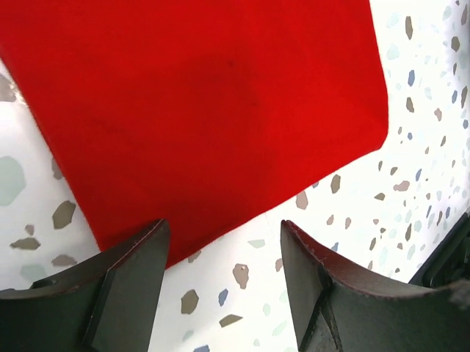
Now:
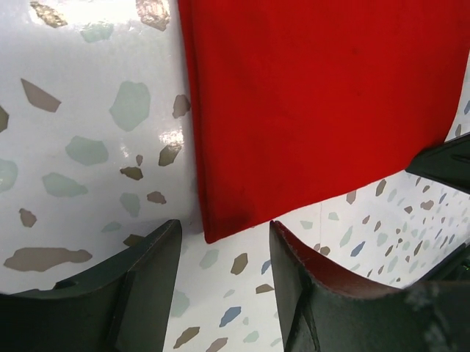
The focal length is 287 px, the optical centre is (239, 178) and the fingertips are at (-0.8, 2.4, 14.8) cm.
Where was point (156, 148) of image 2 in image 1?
[46, 213]
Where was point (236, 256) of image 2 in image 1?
[181, 295]
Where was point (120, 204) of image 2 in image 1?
[22, 278]
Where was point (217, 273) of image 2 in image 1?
[165, 317]
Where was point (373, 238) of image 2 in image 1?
[347, 236]
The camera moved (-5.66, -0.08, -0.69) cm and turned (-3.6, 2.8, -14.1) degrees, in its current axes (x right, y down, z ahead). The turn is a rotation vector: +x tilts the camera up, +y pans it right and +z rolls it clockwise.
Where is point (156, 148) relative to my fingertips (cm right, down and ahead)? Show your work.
In image 1: (46, 213)
Lens distortion: small
Without the rotation = (46, 213) rotated by (3.6, -2.8, 14.1) degrees = (25, 145)
Disparity in x = 25 - 156 = -131 px
Pixels from centre = 25 - 239 = -214 px
Depth = (focal length × move right - pixels from centre × move ahead) / disparity = (287 × (-5.66) - (-214) × (-0.69)) / (-131) = (-1624.42 - 147.66) / (-131) = -1772.08 / (-131) = 13.5 cm
Right of the camera = (x - centre x) × depth / focal length = (156 - 239) × 13.5 / 287 = -3.9 cm
Down from the camera = (y - centre y) × depth / focal length = (148 - 178) × 13.5 / 287 = -1.4 cm
From the fingertips = (right, down, depth) - fingertips = (-3.9, -1.4, 13.5) - (-0.8, 2.4, 14.8) = (-3.1, -3.8, -1.3) cm
Is that point where the fingertips would close? no
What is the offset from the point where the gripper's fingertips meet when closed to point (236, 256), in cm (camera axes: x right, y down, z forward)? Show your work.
In image 1: (181, 295)
Lens distortion: small
Without the rotation = (181, 295) rotated by (3.6, -2.8, 14.1) degrees = (143, 257)
Disparity in x = 143 - 236 = -93 px
Pixels from centre = 143 - 239 = -96 px
Depth = (focal length × move right - pixels from centre × move ahead) / disparity = (287 × (-5.66) - (-96) × (-0.69)) / (-93) = (-1624.42 - 66.24) / (-93) = -1690.66 / (-93) = 18.2 cm
Right of the camera = (x - centre x) × depth / focal length = (236 - 239) × 18.2 / 287 = -0.2 cm
Down from the camera = (y - centre y) × depth / focal length = (256 - 178) × 18.2 / 287 = 4.9 cm
From the fingertips = (right, down, depth) - fingertips = (-0.2, 4.9, 18.2) - (-0.8, 2.4, 14.8) = (0.6, 2.5, 3.4) cm
Is that point where the fingertips would close? no
